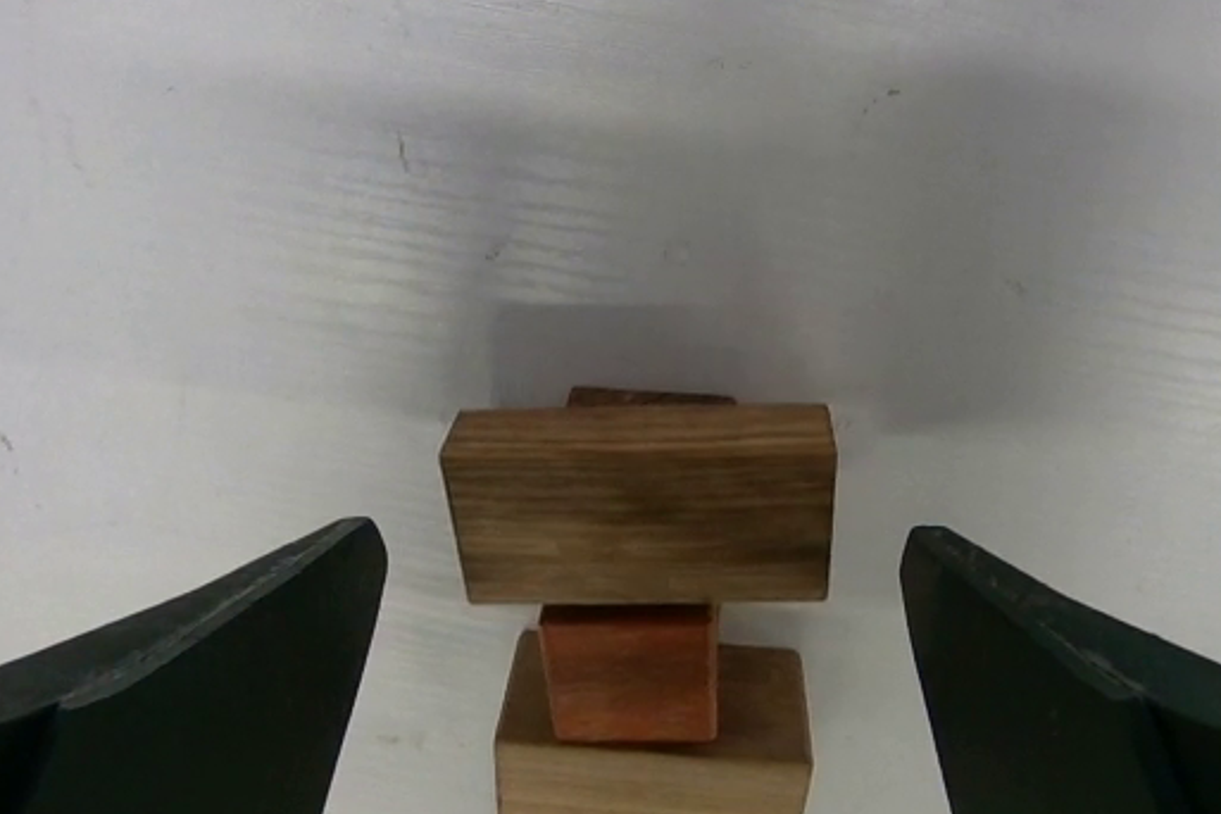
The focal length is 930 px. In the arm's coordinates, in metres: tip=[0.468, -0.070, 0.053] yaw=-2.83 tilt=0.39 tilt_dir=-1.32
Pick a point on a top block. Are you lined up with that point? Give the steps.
Top block: pixel (639, 501)
Where the gripper would land: (642, 542)
Offset right in the picture ~ 0.001 m
Offset up in the picture ~ 0.011 m
Picture right, in the arm's axes = (cos(yaw), sin(yaw)) = (cos(-2.83), sin(-2.83)) = (-0.952, -0.307)
Picture up, in the arm's axes = (-sin(yaw), cos(yaw)) = (0.307, -0.952)
Move = offset right * picture right + offset up * picture up = 0.001 * (-0.952, -0.307) + 0.011 * (0.307, -0.952) = (0.002, -0.011) m
Target = tip + move = (0.468, -0.070) + (0.002, -0.011) = (0.470, -0.081) m
Length of the move = sqrt(0.002**2 + (-0.011)**2) = 0.011 m
Lined up (within 0.02 m)? 0.011 < 0.02, so yes
